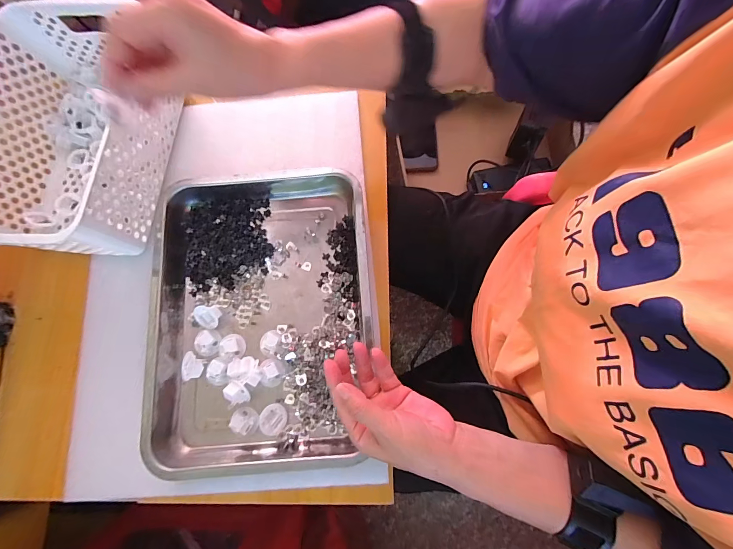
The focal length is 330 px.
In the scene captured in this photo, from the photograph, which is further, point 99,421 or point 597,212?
point 99,421

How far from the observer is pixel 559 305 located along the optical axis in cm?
29.3

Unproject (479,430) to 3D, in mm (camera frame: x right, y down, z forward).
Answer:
(116, 162, 343)

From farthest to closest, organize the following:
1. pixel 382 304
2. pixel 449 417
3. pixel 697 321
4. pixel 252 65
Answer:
pixel 382 304, pixel 449 417, pixel 252 65, pixel 697 321

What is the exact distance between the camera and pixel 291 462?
38.3 centimetres

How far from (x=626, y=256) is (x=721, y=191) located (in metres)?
0.063

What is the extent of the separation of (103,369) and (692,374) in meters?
0.638

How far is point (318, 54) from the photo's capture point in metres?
0.303

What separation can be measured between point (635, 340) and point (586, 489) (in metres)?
0.146

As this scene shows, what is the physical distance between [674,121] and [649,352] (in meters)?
0.149

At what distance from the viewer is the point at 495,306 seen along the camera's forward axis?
17.63 inches

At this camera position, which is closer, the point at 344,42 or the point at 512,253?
the point at 344,42

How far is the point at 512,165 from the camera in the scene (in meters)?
0.702

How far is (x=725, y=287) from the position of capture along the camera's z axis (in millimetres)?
169

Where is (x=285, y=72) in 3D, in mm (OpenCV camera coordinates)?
(-74, -184, 301)

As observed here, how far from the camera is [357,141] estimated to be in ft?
1.652

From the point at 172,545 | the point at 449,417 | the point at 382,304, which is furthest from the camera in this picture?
the point at 172,545

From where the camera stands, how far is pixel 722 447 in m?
0.185

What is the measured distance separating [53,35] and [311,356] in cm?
58.5

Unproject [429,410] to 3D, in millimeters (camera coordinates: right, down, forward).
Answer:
(64, 140, 341)

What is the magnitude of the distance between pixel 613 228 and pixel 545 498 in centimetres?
24.5

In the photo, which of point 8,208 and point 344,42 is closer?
point 344,42

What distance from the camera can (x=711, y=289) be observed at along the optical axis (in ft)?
0.573
